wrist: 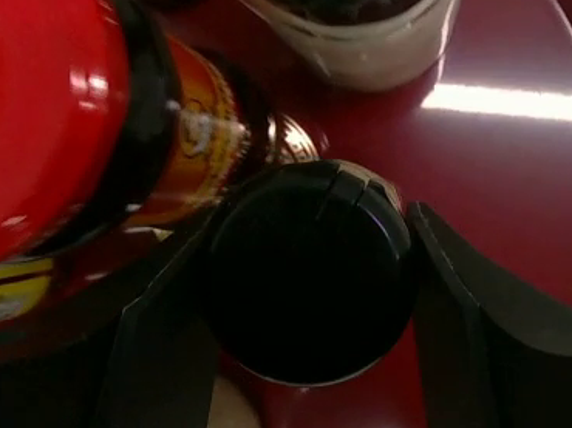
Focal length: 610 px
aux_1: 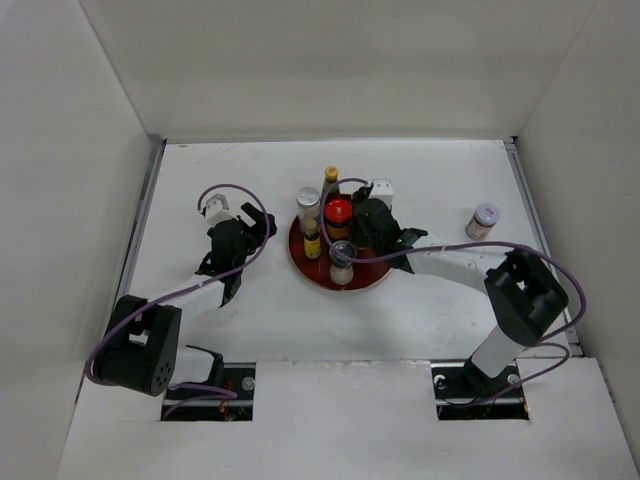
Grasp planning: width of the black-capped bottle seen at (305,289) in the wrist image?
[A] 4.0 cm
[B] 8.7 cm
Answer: A
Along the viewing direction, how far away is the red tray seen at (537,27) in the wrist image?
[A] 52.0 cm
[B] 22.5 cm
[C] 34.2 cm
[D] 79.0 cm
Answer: B
